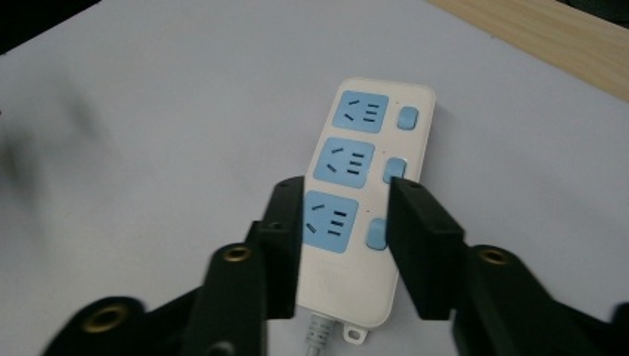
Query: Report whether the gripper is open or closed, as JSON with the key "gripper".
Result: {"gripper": "open"}
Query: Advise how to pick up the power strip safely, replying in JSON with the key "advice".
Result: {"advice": "Grip the body firmly by its sides, avoid pulling on the cord, and keep anything metal out of the sockets."}
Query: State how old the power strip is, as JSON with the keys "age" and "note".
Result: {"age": null, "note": "The photo can't show how old the power strip is."}
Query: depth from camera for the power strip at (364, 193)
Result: approx. 19.3 cm
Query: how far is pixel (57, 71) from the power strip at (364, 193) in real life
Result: approx. 38.8 cm
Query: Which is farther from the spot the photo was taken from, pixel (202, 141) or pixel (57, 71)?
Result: pixel (57, 71)
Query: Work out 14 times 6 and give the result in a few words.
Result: It's 84.
